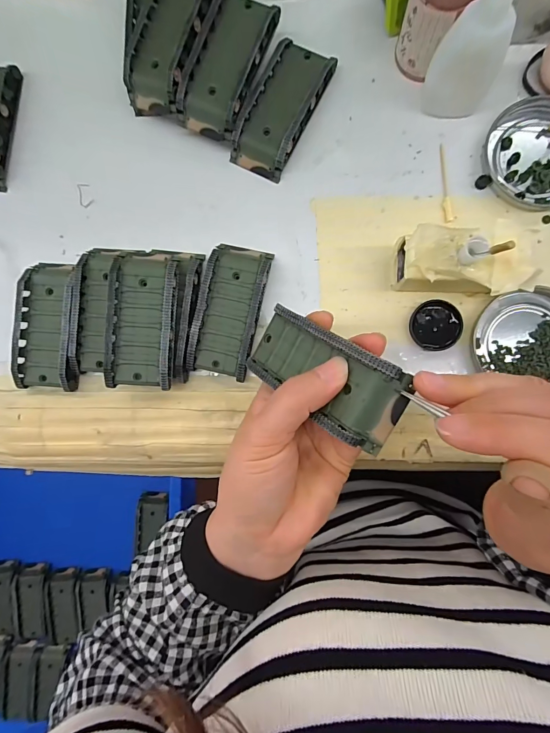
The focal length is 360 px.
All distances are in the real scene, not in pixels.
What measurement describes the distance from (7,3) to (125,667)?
52.2 cm

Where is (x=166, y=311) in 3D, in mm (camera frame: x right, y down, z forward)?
(-74, -38, 252)

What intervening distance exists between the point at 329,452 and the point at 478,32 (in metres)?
0.260

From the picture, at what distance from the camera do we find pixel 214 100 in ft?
0.857

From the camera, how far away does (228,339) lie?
0.267m

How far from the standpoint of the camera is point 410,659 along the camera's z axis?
16.4cm

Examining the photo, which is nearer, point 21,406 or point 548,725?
point 548,725

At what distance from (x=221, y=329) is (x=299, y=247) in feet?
0.284

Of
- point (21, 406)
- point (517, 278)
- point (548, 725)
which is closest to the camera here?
point (548, 725)

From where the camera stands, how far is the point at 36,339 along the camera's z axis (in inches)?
11.11

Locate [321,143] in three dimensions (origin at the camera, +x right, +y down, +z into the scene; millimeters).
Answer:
(36, -171, 277)

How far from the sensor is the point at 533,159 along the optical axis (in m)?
0.259

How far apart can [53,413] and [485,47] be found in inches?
14.97

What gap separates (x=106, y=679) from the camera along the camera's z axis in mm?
238

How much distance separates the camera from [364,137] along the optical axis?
27.6cm

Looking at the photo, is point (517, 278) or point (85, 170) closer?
point (517, 278)

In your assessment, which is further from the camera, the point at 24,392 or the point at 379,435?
the point at 24,392

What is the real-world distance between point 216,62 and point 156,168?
85 millimetres

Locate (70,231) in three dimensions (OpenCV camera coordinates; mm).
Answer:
(-165, -109, 297)

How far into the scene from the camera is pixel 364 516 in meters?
0.324

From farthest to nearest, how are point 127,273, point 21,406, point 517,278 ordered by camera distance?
point 21,406
point 127,273
point 517,278

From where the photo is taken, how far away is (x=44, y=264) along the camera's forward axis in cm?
29.3

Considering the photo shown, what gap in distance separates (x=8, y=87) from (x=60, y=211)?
0.104 meters
